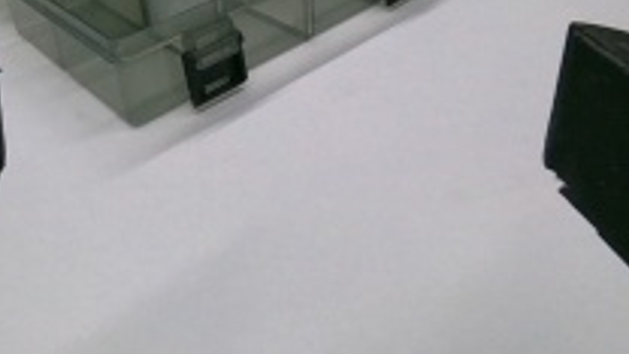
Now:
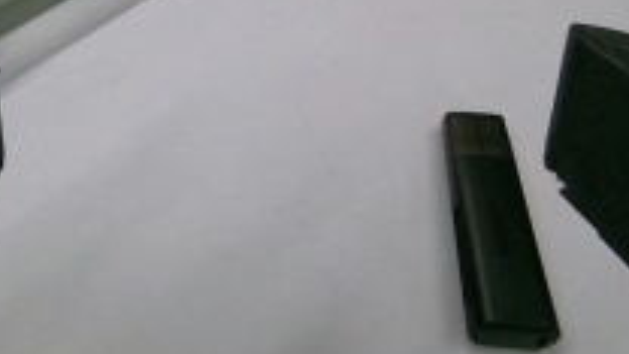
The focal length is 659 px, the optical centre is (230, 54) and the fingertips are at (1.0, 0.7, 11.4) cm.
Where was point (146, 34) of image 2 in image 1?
[361, 69]
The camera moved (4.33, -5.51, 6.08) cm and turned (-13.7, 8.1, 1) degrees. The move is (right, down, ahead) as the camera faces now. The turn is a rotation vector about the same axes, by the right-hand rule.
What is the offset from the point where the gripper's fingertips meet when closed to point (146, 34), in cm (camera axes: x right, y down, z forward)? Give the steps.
Match in image 1: (361, 69)
Lens distortion: small
Without the rotation = (361, 69) rotated by (13.7, -8.1, -1) degrees = (267, -91)
Disparity in y = -91 - 34 = -125 px
Pixels from centre = -91 - 54 = -145 px
Depth = (focal length * move down - pixels from centre * move ahead) / disparity = (659 * (-5.51) - (-145) * 6.08) / (-125) = (-3631.09 - (-881.6)) / (-125) = -2749.49 / (-125) = 22.0 cm
Right of the camera = (x - centre x) * depth / focal length = (146 - 230) * 22.0 / 659 = -2.8 cm
Down from the camera = (y - centre y) * depth / focal length = (34 - 54) * 22.0 / 659 = -0.7 cm
Offset = (right, down, depth) - fingertips = (-2.8, -0.7, 22.0) - (1.0, 0.7, 11.4) = (-3.8, -1.4, 10.6) cm
Between the fingers? no
